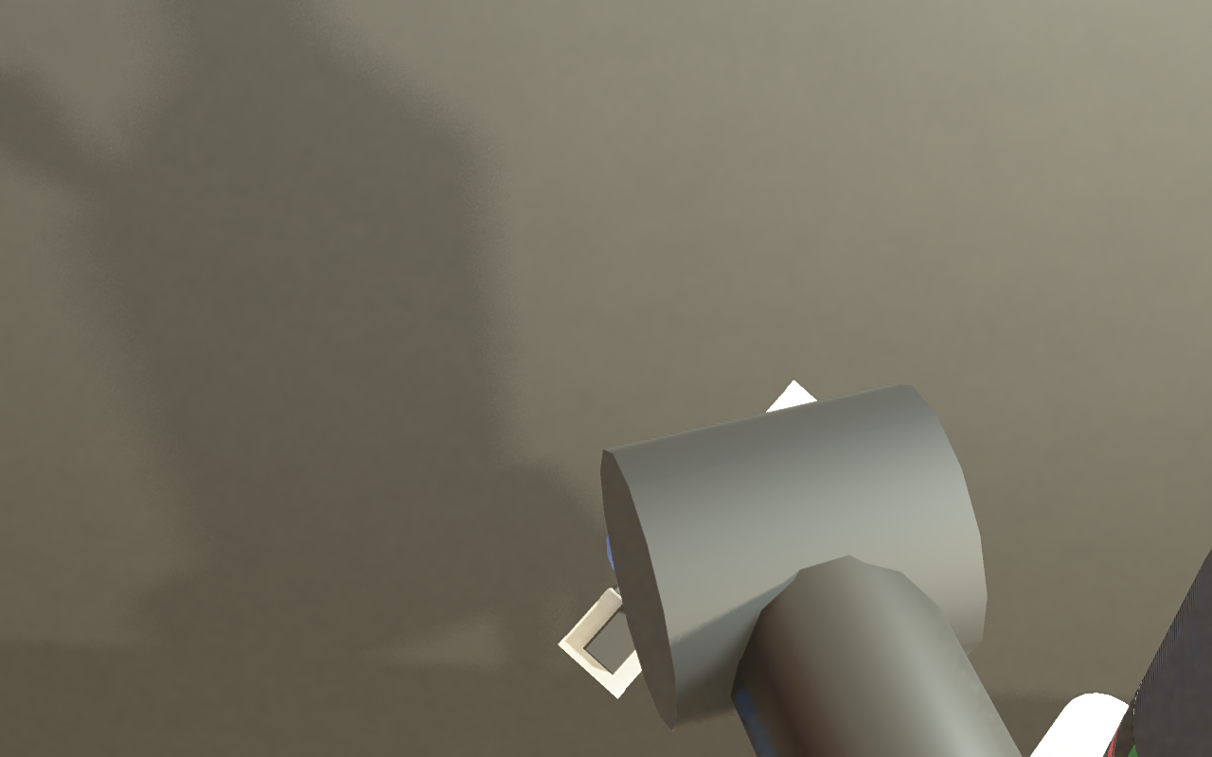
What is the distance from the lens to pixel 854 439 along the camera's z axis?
1.146ft

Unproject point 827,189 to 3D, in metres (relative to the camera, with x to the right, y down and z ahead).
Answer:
(0.125, -0.107, 0.991)

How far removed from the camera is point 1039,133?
94.5cm

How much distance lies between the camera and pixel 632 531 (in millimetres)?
352

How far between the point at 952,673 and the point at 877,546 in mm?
29

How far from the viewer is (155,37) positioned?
36.62 inches

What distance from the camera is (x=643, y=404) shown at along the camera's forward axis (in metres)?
1.17

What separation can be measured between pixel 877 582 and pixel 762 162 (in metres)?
0.66

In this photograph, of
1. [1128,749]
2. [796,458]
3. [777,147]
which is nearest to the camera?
[796,458]

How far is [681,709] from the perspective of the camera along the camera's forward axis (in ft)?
1.13

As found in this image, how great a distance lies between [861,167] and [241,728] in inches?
36.43

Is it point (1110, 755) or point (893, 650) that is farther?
point (1110, 755)

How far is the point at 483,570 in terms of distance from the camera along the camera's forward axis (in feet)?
4.47

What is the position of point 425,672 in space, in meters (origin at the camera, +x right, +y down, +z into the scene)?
(-0.156, 0.254, 1.512)

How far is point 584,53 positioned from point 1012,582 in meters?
0.61

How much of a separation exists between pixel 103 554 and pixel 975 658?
0.70m

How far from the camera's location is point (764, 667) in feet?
1.10

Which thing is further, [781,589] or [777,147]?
[777,147]

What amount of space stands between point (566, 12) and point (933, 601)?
0.60 metres

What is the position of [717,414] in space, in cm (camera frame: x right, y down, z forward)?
(7.5, 2.4, 117.5)

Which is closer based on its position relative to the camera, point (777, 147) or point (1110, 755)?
point (1110, 755)

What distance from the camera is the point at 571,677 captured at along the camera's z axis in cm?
150.3

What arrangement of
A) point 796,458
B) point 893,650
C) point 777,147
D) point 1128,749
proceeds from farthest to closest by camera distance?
point 777,147 > point 1128,749 > point 796,458 > point 893,650
